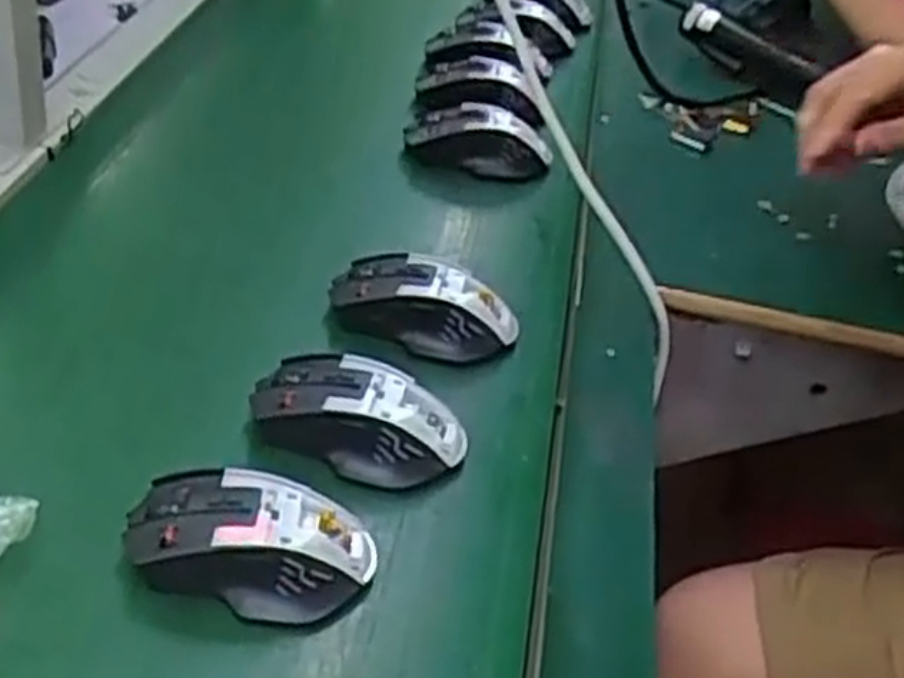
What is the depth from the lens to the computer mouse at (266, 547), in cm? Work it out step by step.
Edge pixels: (137, 504), (370, 586)
Physical size across the view ~ 11.6 cm
Size in pixels = sqrt((370 - 137)**2 + (586 - 504)**2) = 247 px
Focal length ~ 1060 px
Distance from the camera = focal length * physical size / size in pixels = 1060 * 11.6 / 247 = 49.8 cm
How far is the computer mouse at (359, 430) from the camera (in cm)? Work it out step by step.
Edge pixels: (266, 375), (461, 465)
Physical size across the view ~ 11.5 cm
Size in pixels = sqrt((461 - 266)**2 + (465 - 375)**2) = 215 px
Distance from the camera = focal length * physical size / size in pixels = 1060 * 11.5 / 215 = 56.7 cm
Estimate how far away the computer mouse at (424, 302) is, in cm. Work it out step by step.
Edge pixels: (335, 277), (515, 345)
Physical size across the view ~ 12.0 cm
Size in pixels = sqrt((515 - 335)**2 + (345 - 277)**2) = 192 px
Distance from the camera = focal length * physical size / size in pixels = 1060 * 12.0 / 192 = 66.2 cm
